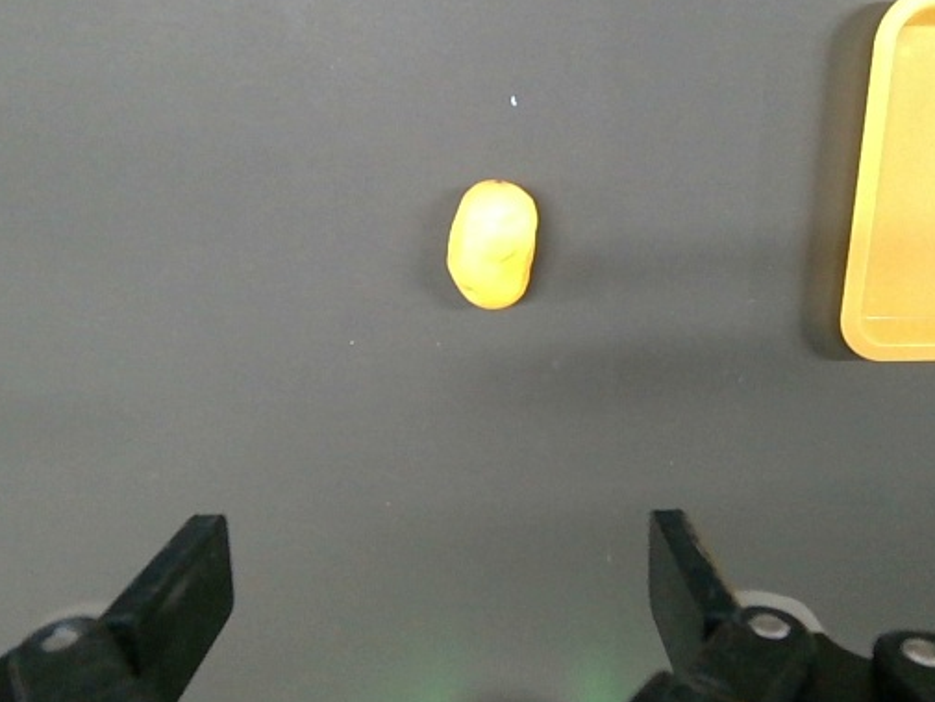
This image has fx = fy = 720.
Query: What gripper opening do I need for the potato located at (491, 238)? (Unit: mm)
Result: About 59 millimeters, judging by the image.
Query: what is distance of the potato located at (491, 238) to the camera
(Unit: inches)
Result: It's roughly 18.8 inches from the lens.
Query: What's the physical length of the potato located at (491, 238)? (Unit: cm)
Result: Roughly 9.0 centimeters at its longest.
